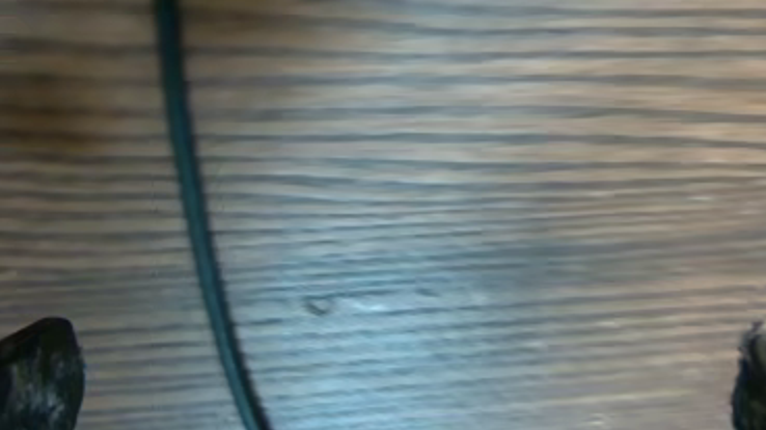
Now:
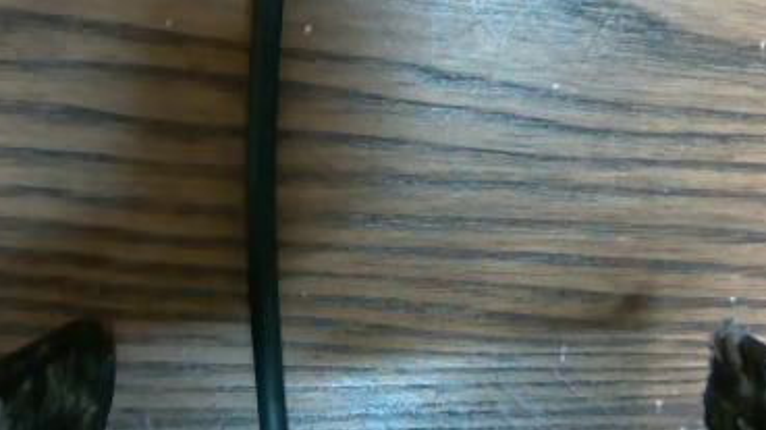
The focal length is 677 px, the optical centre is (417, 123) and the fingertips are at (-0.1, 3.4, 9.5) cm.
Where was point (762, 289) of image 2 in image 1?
[602, 153]
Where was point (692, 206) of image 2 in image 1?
[538, 89]
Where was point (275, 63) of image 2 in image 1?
out of view
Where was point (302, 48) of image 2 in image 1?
out of view
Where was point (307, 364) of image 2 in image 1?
[231, 229]
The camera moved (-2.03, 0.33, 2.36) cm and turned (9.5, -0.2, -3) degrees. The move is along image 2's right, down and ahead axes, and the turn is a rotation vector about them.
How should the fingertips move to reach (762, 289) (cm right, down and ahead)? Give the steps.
Match in image 1: (602, 153)
Lens distortion: small
Without the rotation = (602, 153) rotated by (-9.5, 0.2, 3) degrees = (604, 277)
Parallax in x = 604 - 762 = -158 px
Pixels from centre = 604 - 417 = 187 px
Depth = (focal length * move right - pixels from centre * move ahead) / parallax = (677 * (-2.03) - 187 * 2.36) / (-158) = (-1374.31 - 441.32) / (-158) = -1815.63 / (-158) = 11.5 cm
Right of the camera = (x - centre x) * depth / focal length = (762 - 417) * 11.5 / 677 = 5.9 cm
Down from the camera = (y - centre y) * depth / focal length = (289 - 123) * 11.5 / 677 = 2.8 cm
From the fingertips = (right, down, depth) - fingertips = (5.9, 2.8, 11.5) - (-0.1, 3.4, 9.5) = (6.0, -0.6, 2.0) cm
Between the fingers? no
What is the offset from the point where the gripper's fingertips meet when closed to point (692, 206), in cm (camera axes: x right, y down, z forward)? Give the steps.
Match in image 1: (538, 89)
Lens distortion: small
Without the rotation = (538, 89) rotated by (-9.5, 0.2, 3) degrees = (540, 208)
Parallax in x = 540 - 692 = -152 px
Pixels from centre = 540 - 417 = 123 px
Depth = (focal length * move right - pixels from centre * move ahead) / parallax = (677 * (-2.03) - 123 * 2.36) / (-152) = (-1374.31 - 290.28) / (-152) = -1664.59 / (-152) = 11.0 cm
Right of the camera = (x - centre x) * depth / focal length = (692 - 417) * 11.0 / 677 = 4.5 cm
Down from the camera = (y - centre y) * depth / focal length = (206 - 123) * 11.0 / 677 = 1.3 cm
From the fingertips = (right, down, depth) - fingertips = (4.5, 1.3, 11.0) - (-0.1, 3.4, 9.5) = (4.6, -2.1, 1.5) cm
Between the fingers? no
